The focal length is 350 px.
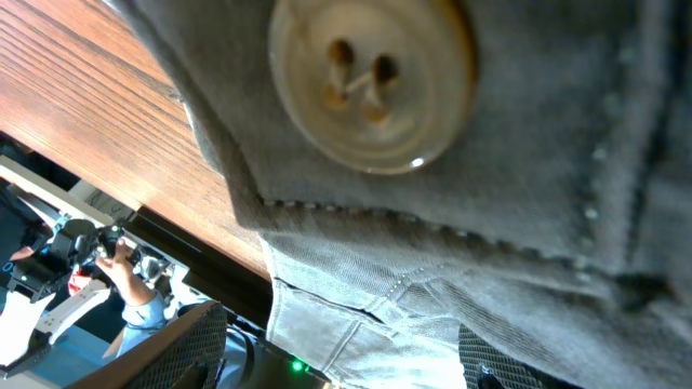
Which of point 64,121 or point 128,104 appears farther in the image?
point 64,121

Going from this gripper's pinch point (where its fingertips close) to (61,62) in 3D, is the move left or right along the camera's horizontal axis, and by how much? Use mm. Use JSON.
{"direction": "left", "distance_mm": 74}

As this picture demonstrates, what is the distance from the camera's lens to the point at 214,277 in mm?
239

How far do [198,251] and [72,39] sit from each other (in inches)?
7.32

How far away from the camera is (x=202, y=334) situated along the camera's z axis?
0.260 feet

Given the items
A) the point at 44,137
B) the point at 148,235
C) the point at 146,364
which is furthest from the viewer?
the point at 148,235

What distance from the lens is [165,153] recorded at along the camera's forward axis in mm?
114

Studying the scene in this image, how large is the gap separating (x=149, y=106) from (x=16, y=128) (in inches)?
8.52

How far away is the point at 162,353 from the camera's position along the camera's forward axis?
0.064 m

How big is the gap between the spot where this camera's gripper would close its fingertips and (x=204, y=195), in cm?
7.4

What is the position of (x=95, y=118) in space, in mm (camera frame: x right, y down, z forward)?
(-86, -26, 119)

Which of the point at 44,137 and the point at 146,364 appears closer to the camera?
the point at 146,364

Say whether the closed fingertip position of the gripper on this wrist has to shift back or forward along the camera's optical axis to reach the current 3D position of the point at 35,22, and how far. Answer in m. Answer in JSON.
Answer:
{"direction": "back", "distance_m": 0.017}

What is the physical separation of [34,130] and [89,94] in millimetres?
145

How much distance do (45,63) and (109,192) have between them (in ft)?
0.647

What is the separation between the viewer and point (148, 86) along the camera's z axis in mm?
77

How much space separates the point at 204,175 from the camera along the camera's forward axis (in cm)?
11.3

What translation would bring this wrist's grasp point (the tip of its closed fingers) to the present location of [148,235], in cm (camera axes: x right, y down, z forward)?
(-13.8, -0.6, 14.9)

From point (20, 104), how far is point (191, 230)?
0.354ft

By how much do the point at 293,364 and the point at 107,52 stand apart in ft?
0.737

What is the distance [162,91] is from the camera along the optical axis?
0.076 metres

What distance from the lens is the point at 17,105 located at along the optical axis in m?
0.164

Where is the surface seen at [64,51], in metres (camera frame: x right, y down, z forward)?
(-0.068, -0.035, 0.084)

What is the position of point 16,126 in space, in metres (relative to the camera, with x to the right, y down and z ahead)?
(-0.210, -0.043, 0.220)

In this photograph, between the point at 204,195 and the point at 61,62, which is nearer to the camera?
the point at 61,62

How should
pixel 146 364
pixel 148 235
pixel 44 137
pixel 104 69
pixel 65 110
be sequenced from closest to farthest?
pixel 146 364, pixel 104 69, pixel 65 110, pixel 44 137, pixel 148 235

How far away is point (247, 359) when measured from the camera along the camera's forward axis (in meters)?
0.246
